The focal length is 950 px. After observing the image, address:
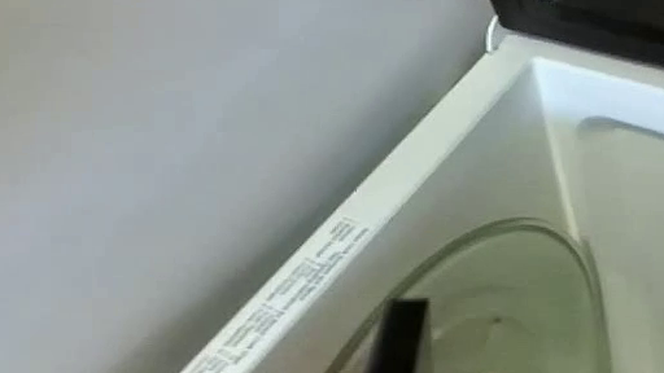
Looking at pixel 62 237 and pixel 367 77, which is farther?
pixel 367 77

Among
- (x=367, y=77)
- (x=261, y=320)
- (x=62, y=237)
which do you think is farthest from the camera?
(x=367, y=77)

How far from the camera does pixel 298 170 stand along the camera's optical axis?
1.724 ft

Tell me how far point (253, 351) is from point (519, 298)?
0.205 m

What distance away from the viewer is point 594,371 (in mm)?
731

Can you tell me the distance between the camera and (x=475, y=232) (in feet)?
1.834

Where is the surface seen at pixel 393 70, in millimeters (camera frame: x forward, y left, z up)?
(556, -36, 67)

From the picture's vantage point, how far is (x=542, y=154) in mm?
609

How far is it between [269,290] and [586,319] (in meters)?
0.294

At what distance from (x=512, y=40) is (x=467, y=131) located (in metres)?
0.082

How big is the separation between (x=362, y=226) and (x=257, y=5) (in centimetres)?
12.5

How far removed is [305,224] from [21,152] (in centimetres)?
17.6

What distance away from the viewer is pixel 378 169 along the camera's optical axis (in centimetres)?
54.0

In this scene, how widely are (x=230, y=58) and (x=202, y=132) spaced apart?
0.122 feet

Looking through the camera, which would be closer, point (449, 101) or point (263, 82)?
point (263, 82)

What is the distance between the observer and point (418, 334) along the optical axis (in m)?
0.140

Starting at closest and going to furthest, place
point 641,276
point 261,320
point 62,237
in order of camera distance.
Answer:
1. point 62,237
2. point 261,320
3. point 641,276

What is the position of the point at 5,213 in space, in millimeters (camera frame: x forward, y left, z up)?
(412, 127, -11)

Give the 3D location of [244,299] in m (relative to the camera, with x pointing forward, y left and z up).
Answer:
(0.526, 0.045, -0.061)

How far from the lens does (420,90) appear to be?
57.9 centimetres

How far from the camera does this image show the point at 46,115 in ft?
1.348

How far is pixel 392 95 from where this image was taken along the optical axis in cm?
56.3
